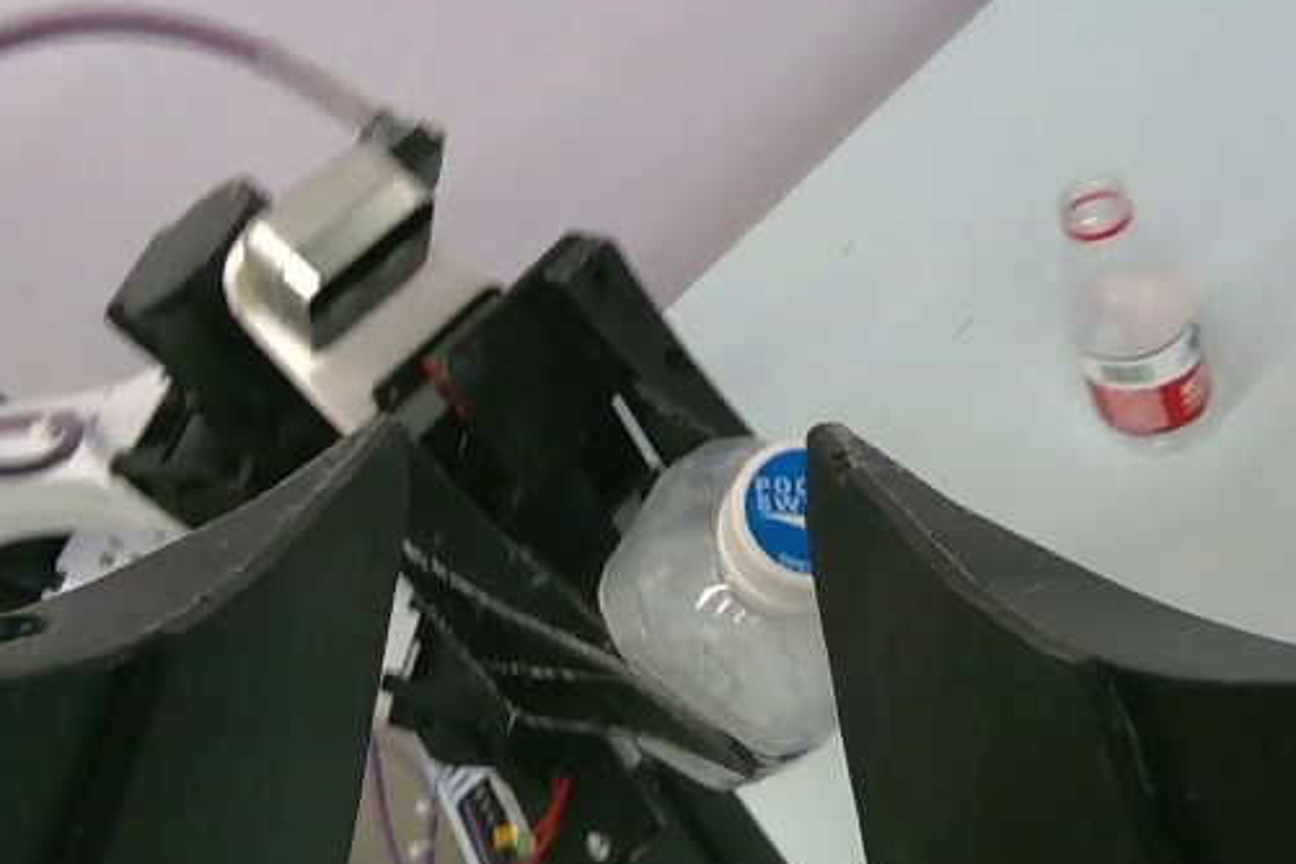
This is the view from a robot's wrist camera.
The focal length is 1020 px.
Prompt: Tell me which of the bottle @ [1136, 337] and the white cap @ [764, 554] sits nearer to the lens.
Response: The white cap

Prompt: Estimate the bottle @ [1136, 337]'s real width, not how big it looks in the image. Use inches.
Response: 2.3in

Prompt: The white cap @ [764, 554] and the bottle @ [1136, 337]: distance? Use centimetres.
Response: 38.9cm

